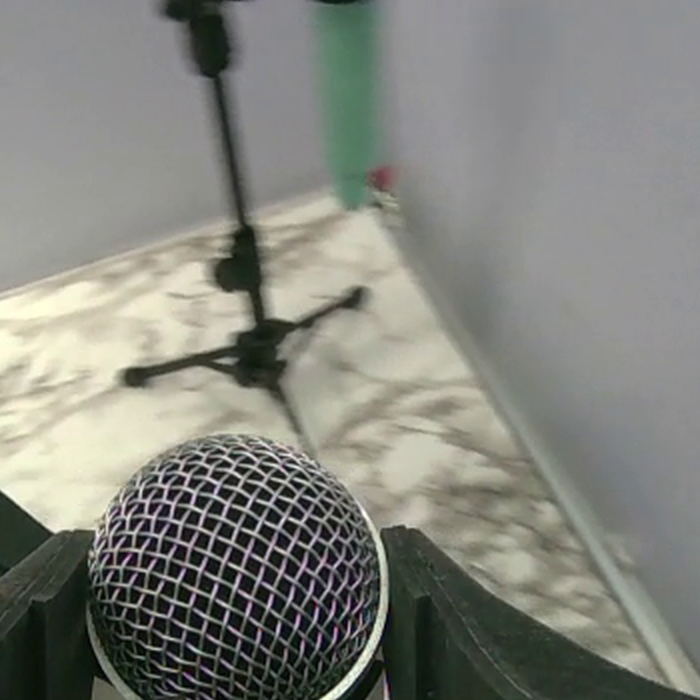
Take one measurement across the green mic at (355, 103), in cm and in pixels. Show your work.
Physical size ~ 3.1 cm
Edges: (320, 105), (378, 103)
Size in the image = sqrt((378 - 320)**2 + (105 - 103)**2) = 58 px
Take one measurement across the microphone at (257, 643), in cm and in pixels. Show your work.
Physical size ~ 4.3 cm
Edges: (93, 643), (379, 643)
Size in the image = 379 - 93 = 286 px
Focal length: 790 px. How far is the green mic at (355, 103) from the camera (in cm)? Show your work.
Distance from the camera = focal length * physical size / size in the image = 790 * 3.1 / 58 = 42.2 cm
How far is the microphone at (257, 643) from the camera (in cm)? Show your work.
Distance from the camera = focal length * physical size / size in the image = 790 * 4.3 / 286 = 11.9 cm
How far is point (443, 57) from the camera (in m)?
0.54
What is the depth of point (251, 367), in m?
0.52
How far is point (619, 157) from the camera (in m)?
0.40
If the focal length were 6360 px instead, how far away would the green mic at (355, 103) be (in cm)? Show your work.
Distance from the camera = focal length * physical size / size in the image = 6360 * 3.1 / 58 = 339.9 cm
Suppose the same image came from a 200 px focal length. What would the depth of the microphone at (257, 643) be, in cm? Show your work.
Distance from the camera = focal length * physical size / size in the image = 200 * 4.3 / 286 = 3.0 cm
